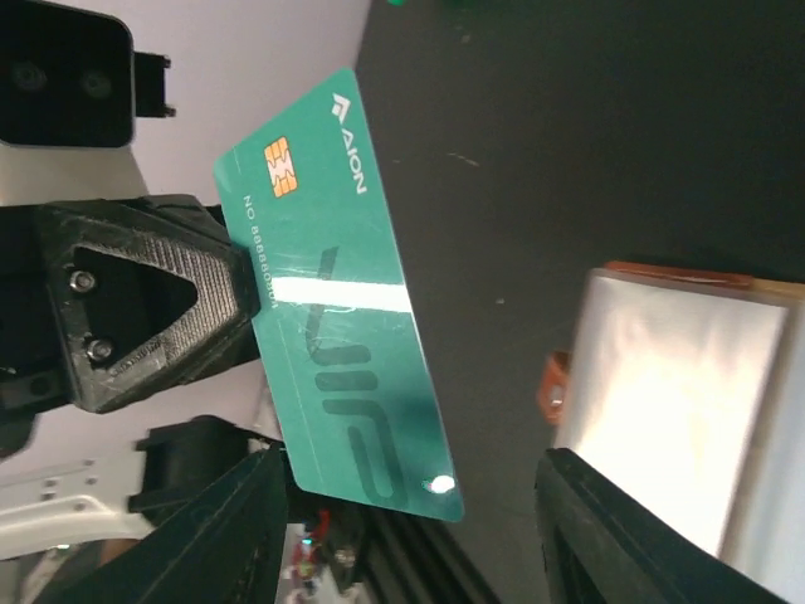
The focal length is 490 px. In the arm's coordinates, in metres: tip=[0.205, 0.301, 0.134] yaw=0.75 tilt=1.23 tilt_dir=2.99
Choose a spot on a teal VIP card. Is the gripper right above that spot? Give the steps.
Teal VIP card: pixel (303, 198)
Spot straight below the gripper: (414, 475)
Offset right in the picture ~ 0.003 m
Offset up in the picture ~ 0.053 m
Picture right, in the arm's axes = (cos(yaw), sin(yaw)) = (cos(0.75), sin(0.75)) = (0.732, 0.682)
Picture up, in the arm's axes = (-sin(yaw), cos(yaw)) = (-0.682, 0.732)
Move = offset right * picture right + offset up * picture up = 0.003 * (0.732, 0.682) + 0.053 * (-0.682, 0.732) = (-0.034, 0.041) m
Goal = tip + move = (0.205, 0.301) + (-0.034, 0.041) = (0.171, 0.342) m
Distance to move = sqrt((-0.034)**2 + 0.041**2) = 0.053 m
Lined up (within 0.02 m)? 0.053 >= 0.02, so no
